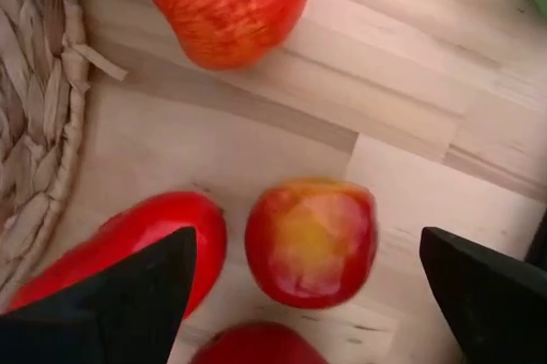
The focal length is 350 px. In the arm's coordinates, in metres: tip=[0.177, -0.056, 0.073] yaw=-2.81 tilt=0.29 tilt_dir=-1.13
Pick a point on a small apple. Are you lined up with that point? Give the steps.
Small apple: at (313, 242)
Where the gripper would land: (310, 223)
Error right in the picture ≈ 0.002 m
Error up in the picture ≈ -0.007 m
Picture right, in the arm's axes = (cos(yaw), sin(yaw)) = (cos(-2.81), sin(-2.81)) = (-0.946, -0.326)
Picture up, in the arm's axes = (-sin(yaw), cos(yaw)) = (0.326, -0.946)
Move = error right · picture right + error up · picture up = 0.002 · (-0.946, -0.326) + (-0.007) · (0.326, -0.946) = (-0.004, 0.006) m
New position = tip + move = (0.177, -0.056) + (-0.004, 0.006) = (0.173, -0.050) m
Length of the move = √((-0.004)² + 0.006²) = 0.007 m
Lined up (within 0.02 m)? 0.007 < 0.02, so yes
